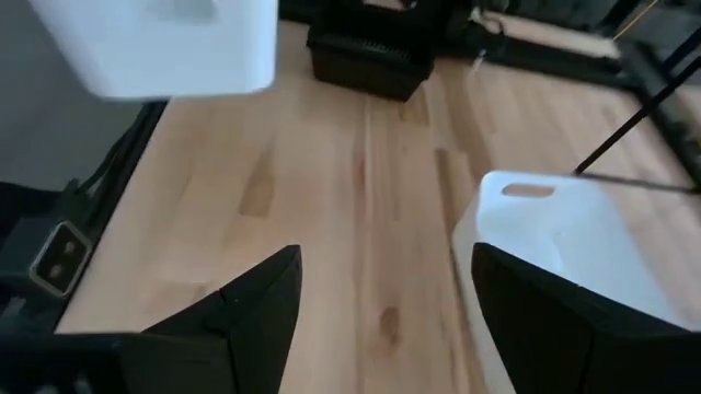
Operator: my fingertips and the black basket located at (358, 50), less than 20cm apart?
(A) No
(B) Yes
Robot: (A)
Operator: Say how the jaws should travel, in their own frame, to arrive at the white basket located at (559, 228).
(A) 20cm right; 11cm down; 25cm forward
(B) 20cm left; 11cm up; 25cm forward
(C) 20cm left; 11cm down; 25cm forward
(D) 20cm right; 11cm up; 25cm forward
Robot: (A)
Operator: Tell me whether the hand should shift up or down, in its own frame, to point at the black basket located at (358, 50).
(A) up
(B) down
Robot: (A)
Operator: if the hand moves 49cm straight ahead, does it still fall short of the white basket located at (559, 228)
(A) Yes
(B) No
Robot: (B)
